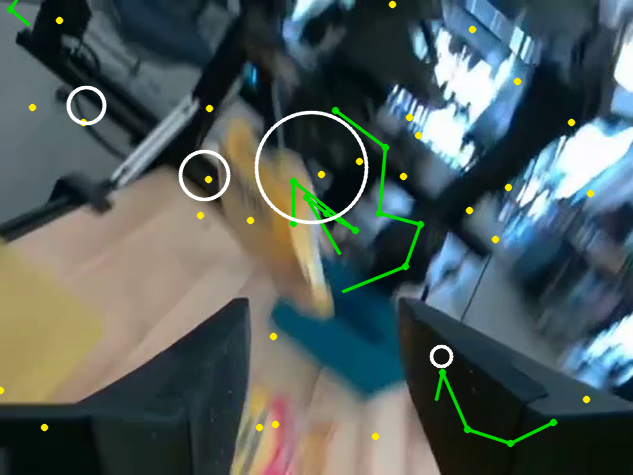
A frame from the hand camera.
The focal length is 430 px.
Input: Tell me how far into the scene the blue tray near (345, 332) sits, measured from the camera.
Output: 495 millimeters from the camera.
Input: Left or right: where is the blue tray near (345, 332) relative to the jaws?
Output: I'd say right.
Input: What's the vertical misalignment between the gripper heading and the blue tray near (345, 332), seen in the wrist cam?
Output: I'd say 218 millimeters down.
